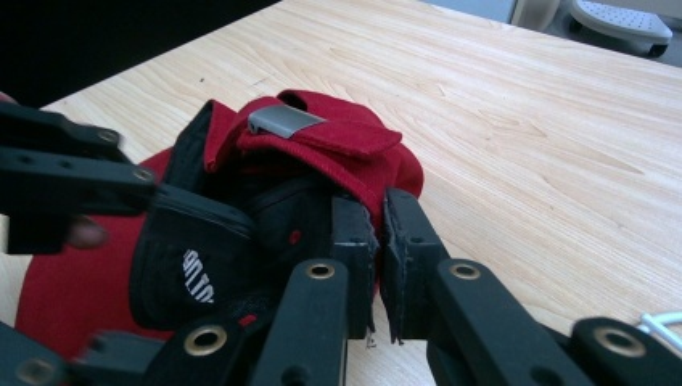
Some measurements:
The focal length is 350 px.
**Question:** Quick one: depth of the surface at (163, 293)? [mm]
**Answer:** 152 mm

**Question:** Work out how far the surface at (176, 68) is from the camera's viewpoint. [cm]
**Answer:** 40.3 cm

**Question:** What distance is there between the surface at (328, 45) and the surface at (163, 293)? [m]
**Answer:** 0.353 m

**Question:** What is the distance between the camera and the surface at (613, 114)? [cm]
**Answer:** 31.2 cm

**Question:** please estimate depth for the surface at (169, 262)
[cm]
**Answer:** 15.6 cm

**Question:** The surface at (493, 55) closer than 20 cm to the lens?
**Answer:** No

